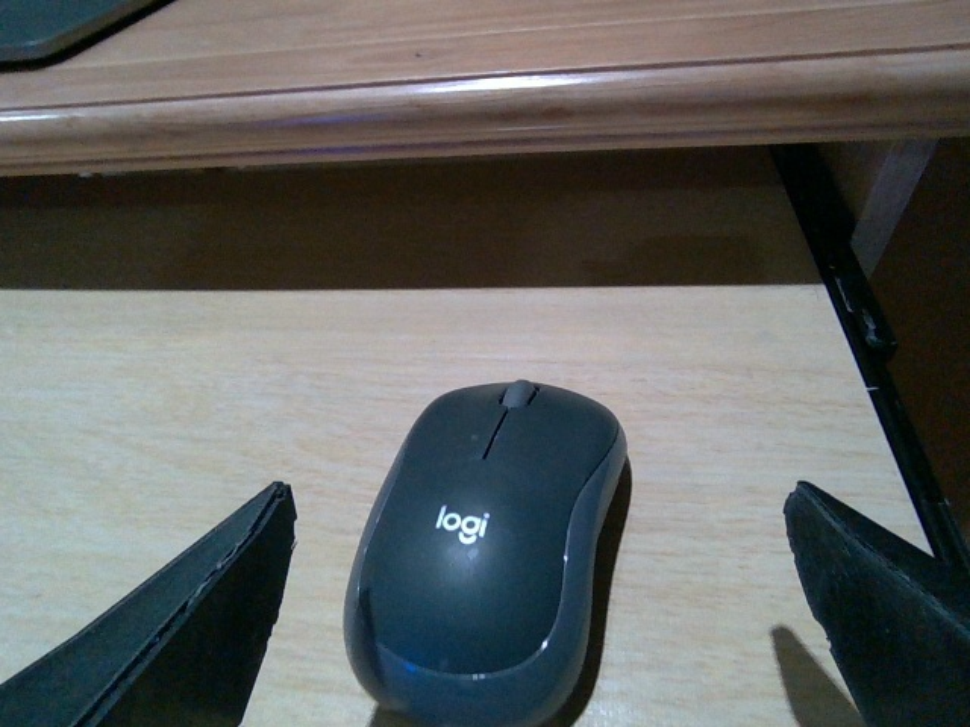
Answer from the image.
If someone accidentally deleted half the image and the part of the pale pull-out tray at (182,396) survived, which half went, left or right?
Right.
Between saying the pale pull-out tray at (182,396) is on the photo's right and saying it is on the photo's left, which is the mistake, the second or the first?
The first.
